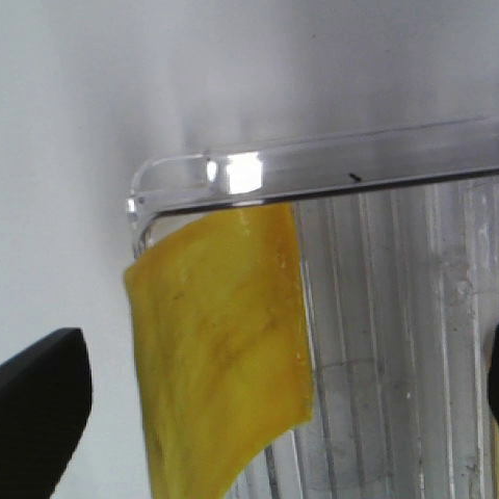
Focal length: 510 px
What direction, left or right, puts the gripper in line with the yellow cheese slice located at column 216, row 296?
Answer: Left.
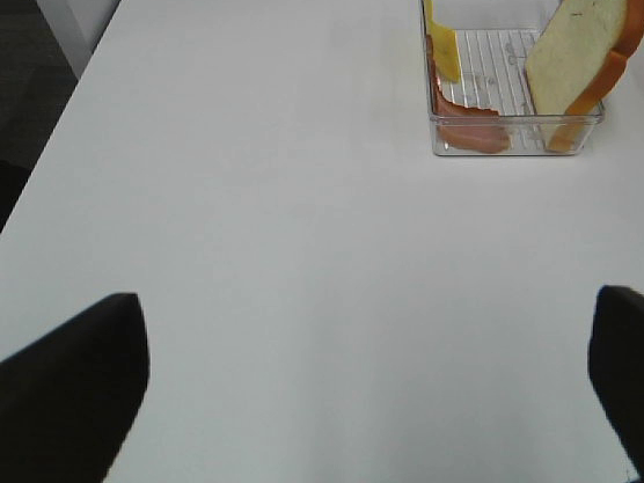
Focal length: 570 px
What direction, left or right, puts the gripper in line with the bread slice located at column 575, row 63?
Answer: Right.
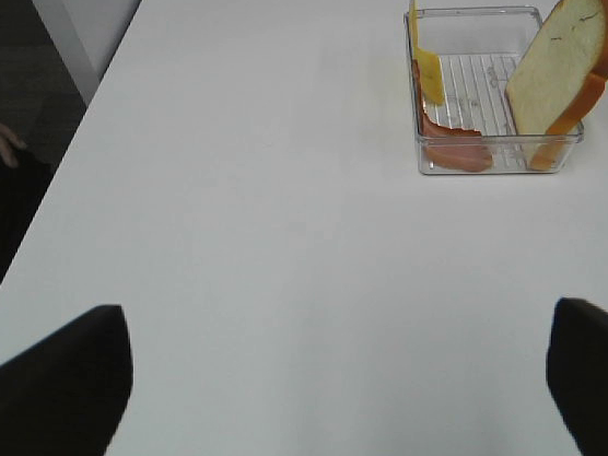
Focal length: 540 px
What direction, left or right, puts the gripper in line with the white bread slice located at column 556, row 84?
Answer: Right.
